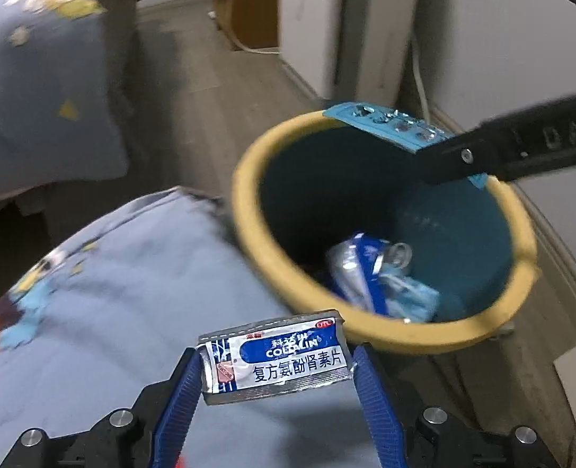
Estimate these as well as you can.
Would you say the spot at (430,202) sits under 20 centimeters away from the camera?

no

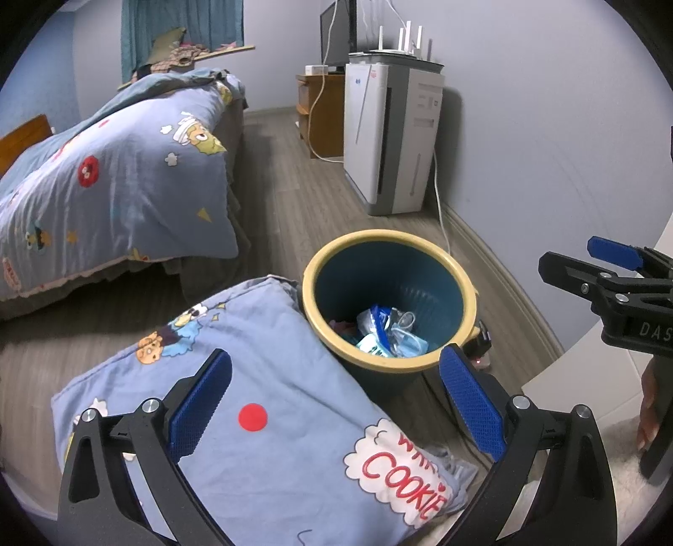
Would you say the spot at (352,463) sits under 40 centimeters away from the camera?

yes

